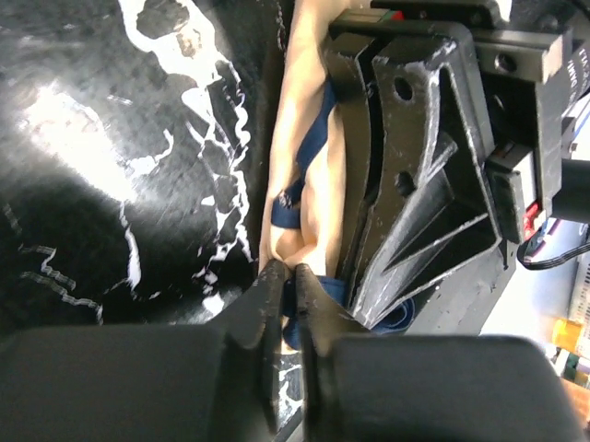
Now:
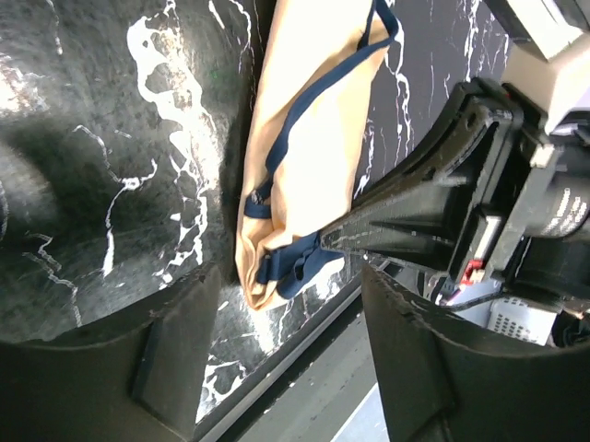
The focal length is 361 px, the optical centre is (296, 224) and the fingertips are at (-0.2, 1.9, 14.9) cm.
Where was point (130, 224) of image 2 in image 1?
[152, 218]
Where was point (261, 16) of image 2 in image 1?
out of view
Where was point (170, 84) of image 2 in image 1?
[169, 24]
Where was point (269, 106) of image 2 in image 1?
[305, 50]
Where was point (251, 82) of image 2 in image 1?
[275, 11]
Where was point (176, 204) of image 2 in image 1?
[206, 185]
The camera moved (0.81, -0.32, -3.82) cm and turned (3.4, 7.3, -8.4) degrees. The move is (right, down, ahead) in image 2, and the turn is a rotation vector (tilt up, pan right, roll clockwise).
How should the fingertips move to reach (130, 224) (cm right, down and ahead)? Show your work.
Same point in image 1: (152, 218)
Lens distortion: small
Corrected for the turn = (152, 218) rotated by (-3.4, -7.3, 8.4) degrees = (97, 214)
Parallax in x = 97 - 130 = -33 px
Pixels from centre = 97 - 296 = -199 px
Depth = (focal length * move right - pixels from centre * move ahead) / parallax = (361 * 0.81 - (-199) * (-3.82)) / (-33) = (292.41 - 760.18) / (-33) = -467.77 / (-33) = 14.2 cm
Right of the camera = (x - centre x) * depth / focal length = (130 - 296) * 14.2 / 361 = -6.5 cm
Down from the camera = (y - centre y) * depth / focal length = (224 - 224) * 14.2 / 361 = 0.0 cm
From the fingertips = (right, down, depth) - fingertips = (-6.5, 0.0, 14.2) - (-0.2, 1.9, 14.9) = (-6.3, -1.9, -0.7) cm
If I closed now, would that point be between the fingertips? no
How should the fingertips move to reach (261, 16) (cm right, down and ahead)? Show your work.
Same point in image 1: out of view, so can't triangulate
Depth ~ 16.4 cm
Right of the camera ~ -1.6 cm
Down from the camera ~ -9.6 cm
From the fingertips = (right, down, depth) - fingertips = (-1.6, -9.6, 16.4) - (-0.2, 1.9, 14.9) = (-1.4, -11.5, 1.5) cm
If I closed now, would that point be between the fingertips? no
